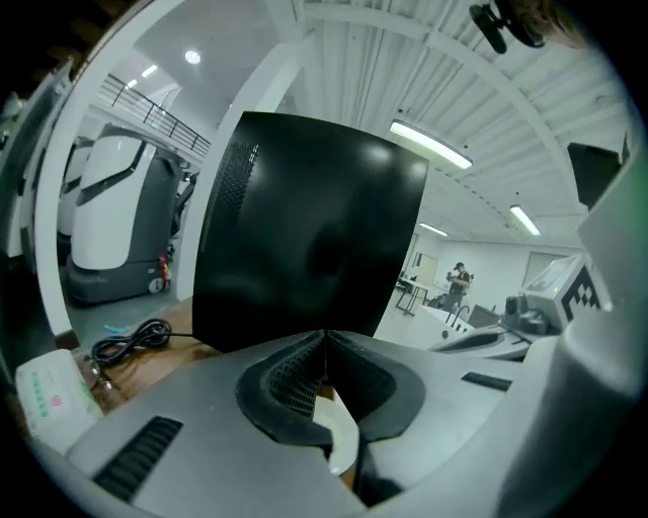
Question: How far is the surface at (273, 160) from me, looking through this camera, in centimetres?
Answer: Approx. 37.2 centimetres.

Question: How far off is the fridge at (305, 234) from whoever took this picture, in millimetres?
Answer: Approx. 398 millimetres.

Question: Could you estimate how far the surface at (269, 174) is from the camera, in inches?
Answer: Approx. 14.9 inches.

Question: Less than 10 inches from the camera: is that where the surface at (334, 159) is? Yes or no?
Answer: No.

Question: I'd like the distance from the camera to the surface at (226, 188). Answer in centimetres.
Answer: Approx. 39.2 centimetres.

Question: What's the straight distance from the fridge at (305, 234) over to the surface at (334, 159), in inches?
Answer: Approx. 8.5 inches.

